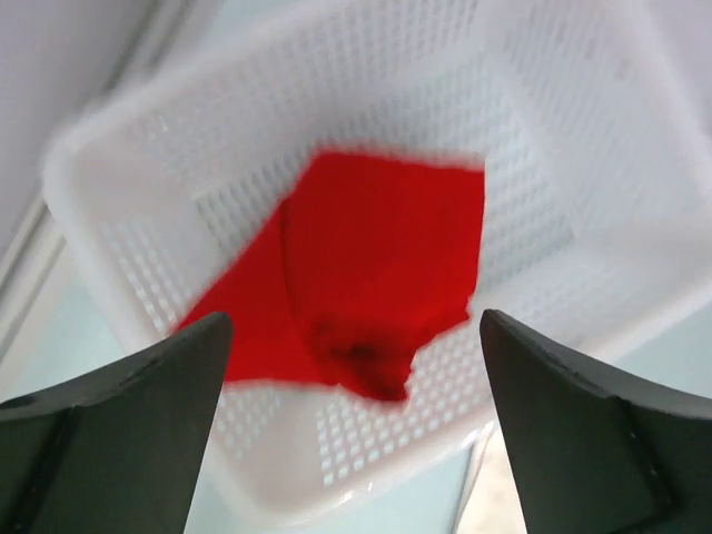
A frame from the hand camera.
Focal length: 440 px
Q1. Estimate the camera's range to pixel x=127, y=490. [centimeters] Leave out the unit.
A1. 8.5

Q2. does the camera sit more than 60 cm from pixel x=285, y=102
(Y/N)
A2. N

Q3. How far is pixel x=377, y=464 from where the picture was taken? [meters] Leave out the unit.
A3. 0.250

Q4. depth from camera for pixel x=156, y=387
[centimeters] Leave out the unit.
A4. 9.6

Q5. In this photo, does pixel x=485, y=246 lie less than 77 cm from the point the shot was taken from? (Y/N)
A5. Y

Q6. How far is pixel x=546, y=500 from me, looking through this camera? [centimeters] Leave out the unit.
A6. 10.0

